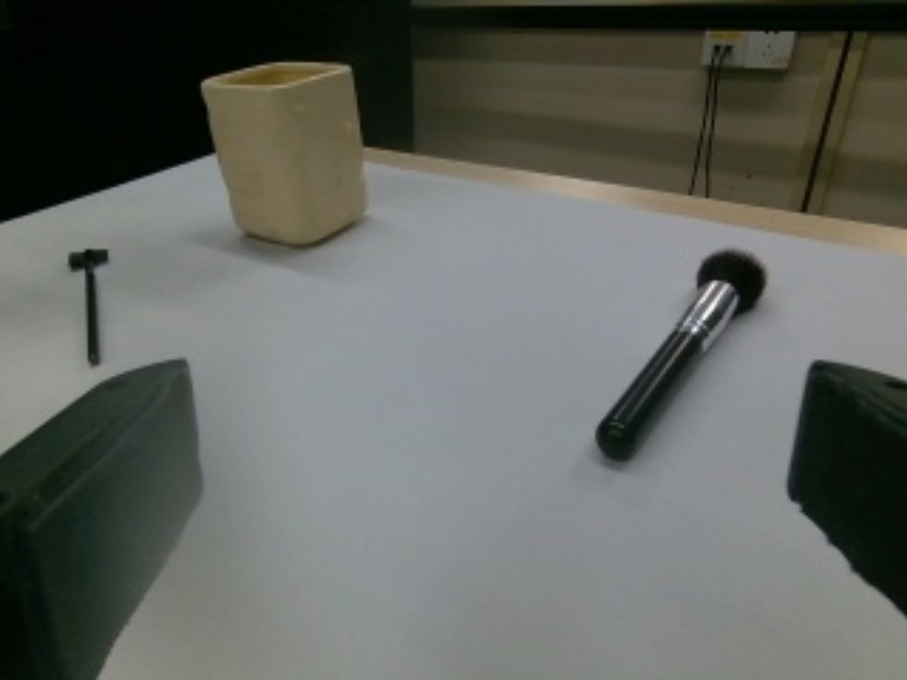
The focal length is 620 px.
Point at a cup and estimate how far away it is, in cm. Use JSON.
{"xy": [282, 109], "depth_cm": 37.7}
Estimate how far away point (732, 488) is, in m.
0.223
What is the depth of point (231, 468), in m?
0.250
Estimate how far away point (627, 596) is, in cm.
19.0
